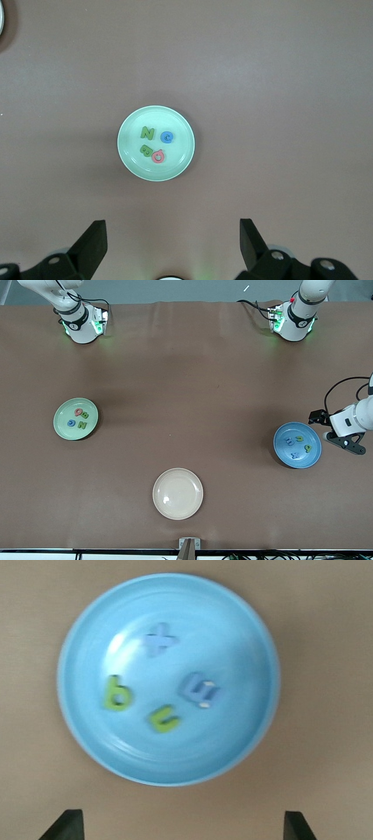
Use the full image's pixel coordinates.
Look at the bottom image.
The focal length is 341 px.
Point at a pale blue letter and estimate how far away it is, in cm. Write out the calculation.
Location: (199, 688)
Endpoints: (184, 679), (215, 702)
Apparent size = √((215 - 184)² + (702 - 679)²) = 39 px
Physical size ≈ 3.9 cm
Distance from the camera = focal length · physical size / apparent size = 341 · 3.9 / 39 = 34.1 cm
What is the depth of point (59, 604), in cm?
30.6
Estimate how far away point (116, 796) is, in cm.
36.2
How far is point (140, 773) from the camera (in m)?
0.338
